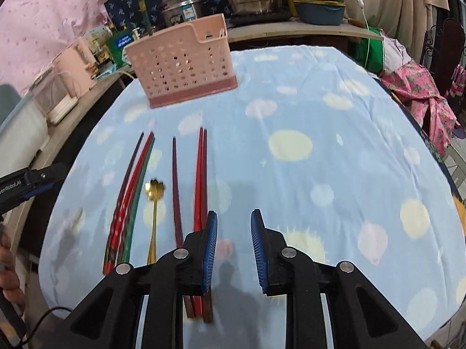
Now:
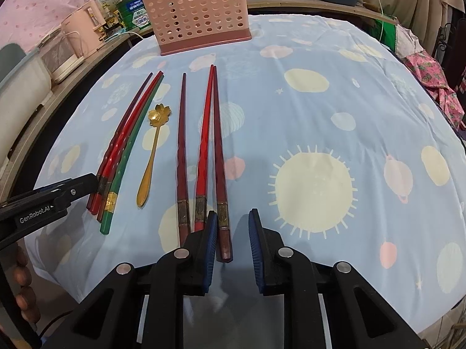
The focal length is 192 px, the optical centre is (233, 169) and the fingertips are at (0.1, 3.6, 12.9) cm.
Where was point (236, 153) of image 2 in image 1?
[224, 236]
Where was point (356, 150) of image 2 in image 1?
[332, 223]
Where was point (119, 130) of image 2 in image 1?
[120, 201]
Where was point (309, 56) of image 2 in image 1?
[294, 112]
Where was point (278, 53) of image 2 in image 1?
[263, 111]
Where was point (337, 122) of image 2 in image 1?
[316, 198]
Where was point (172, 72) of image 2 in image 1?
[162, 134]
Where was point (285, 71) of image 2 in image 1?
[269, 136]
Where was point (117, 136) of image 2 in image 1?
[119, 208]
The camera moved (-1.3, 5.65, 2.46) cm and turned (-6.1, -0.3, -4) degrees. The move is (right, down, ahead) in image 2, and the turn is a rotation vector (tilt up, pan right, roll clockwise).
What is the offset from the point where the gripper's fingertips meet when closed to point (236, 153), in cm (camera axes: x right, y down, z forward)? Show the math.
Match in image 1: (224, 236)
Lens distortion: small
Without the rotation = (224, 236) rotated by (6.1, 0.3, 4) degrees = (221, 213)
Shift in y = 213 - 153 = 60 px
Pixels from centre = 213 - 169 = 44 px
Depth = (focal length * move down - pixels from centre * move ahead) / shift = (192 * 5.65 - 44 * 2.46) / 60 = (1084.8 - 108.24) / 60 = 976.56 / 60 = 16.3 cm
Right of the camera = (x - centre x) * depth / focal length = (236 - 233) * 16.3 / 192 = 0.3 cm
Down from the camera = (y - centre y) * depth / focal length = (153 - 169) * 16.3 / 192 = -1.4 cm
From the fingertips = (right, down, depth) - fingertips = (0.3, -1.4, 16.3) - (0.1, 3.6, 12.9) = (0.2, -5.0, 3.4) cm
Would closing now pinch that exact spot? no
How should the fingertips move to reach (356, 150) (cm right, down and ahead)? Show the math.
Match in image 1: (332, 223)
Lens distortion: too large to triangulate
Depth by eye ~ 13.6 cm
Right of the camera ~ 10.3 cm
Down from the camera ~ -1.6 cm
From the fingertips = (right, down, depth) - fingertips = (10.3, -1.6, 13.6) - (0.1, 3.6, 12.9) = (10.2, -5.2, 0.7) cm
Would closing now pinch that exact spot? no
